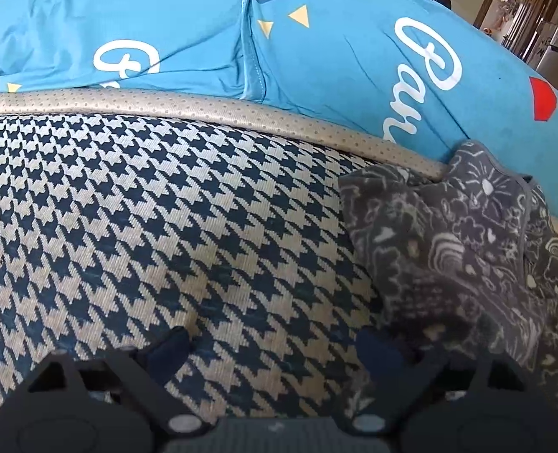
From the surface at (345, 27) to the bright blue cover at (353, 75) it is 4.9 cm.
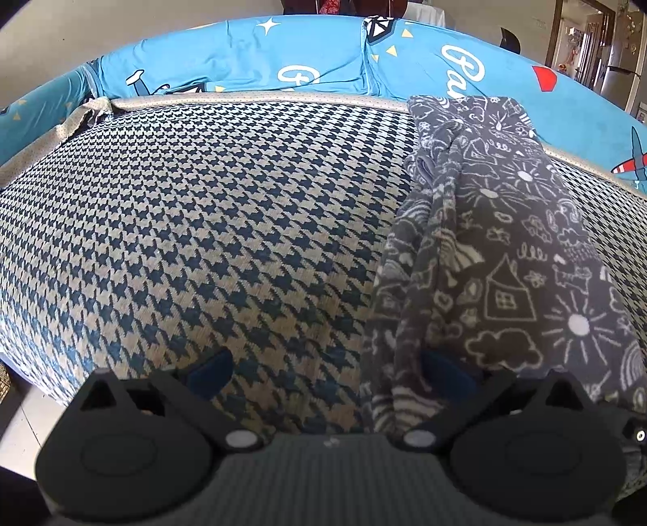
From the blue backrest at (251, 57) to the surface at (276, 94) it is 10.5 cm.
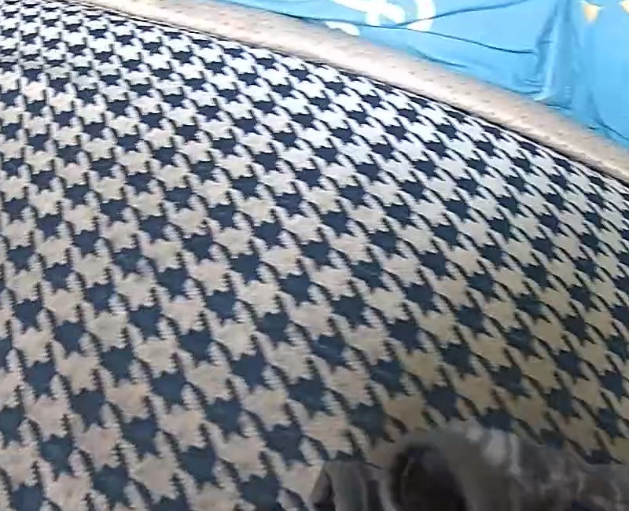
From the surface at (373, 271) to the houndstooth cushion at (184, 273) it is 8.4 cm.
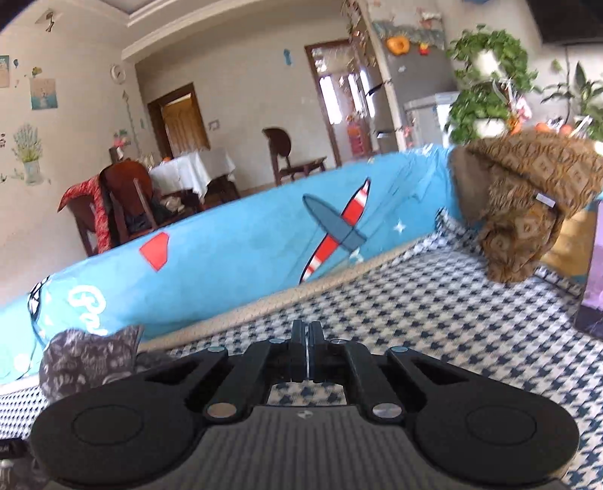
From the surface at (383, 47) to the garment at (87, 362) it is 218.8 cm.
